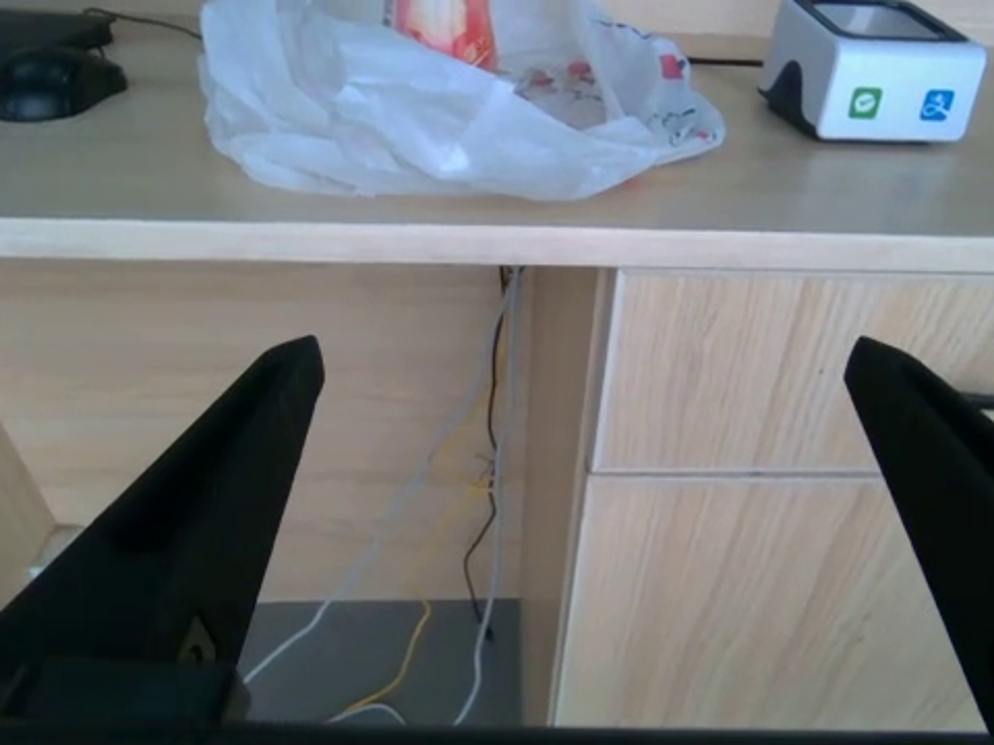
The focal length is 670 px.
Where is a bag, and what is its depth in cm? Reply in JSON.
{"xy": [348, 112], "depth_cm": 24.0}
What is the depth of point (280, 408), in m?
0.11
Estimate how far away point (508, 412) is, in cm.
93.8
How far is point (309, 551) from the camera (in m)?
1.15
